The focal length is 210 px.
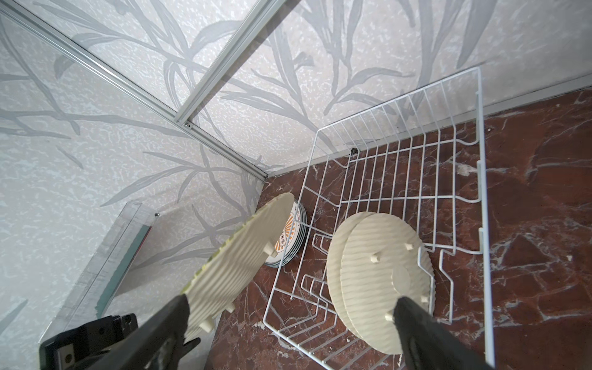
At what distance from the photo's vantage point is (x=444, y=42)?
1.157ft

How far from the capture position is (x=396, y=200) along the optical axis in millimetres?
444

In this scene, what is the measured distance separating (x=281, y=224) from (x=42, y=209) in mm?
719

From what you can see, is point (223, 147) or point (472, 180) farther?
point (223, 147)

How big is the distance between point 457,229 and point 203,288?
15.74 inches

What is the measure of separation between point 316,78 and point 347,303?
0.426 meters

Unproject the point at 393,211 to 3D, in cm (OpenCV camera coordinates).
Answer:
(22.1, 4.8, 43.9)

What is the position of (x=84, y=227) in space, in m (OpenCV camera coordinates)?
(-0.571, 0.107, 0.578)

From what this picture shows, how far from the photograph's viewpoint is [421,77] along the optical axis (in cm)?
41.1

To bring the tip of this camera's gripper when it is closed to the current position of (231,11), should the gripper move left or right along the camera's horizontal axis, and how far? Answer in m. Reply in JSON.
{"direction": "left", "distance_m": 0.113}

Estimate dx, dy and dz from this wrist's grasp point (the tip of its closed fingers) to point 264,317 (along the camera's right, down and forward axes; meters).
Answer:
(-0.065, 0.267, 0.448)

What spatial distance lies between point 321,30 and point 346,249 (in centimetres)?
36.8

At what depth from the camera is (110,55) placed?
590mm

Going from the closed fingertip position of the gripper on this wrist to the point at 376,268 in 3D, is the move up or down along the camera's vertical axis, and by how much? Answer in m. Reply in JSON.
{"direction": "down", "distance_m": 0.055}

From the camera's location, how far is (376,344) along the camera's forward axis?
27.2 centimetres

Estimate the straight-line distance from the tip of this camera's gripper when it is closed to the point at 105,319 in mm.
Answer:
226

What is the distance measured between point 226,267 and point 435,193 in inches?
16.05

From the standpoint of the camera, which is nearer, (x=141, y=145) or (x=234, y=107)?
(x=234, y=107)

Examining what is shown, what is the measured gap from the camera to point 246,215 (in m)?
0.906

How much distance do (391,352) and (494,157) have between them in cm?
34.1

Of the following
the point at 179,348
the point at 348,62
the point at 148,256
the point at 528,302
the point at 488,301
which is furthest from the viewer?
the point at 148,256

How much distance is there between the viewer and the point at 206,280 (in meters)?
0.131

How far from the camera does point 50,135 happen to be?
55.3 centimetres

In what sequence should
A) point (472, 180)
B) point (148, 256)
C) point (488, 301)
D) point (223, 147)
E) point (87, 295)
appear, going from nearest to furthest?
point (488, 301) < point (472, 180) < point (87, 295) < point (148, 256) < point (223, 147)

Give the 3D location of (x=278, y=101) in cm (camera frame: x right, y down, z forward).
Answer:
(-3.0, -21.5, 56.8)

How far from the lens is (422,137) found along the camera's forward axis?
47.0 centimetres

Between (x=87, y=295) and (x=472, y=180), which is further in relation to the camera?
(x=87, y=295)
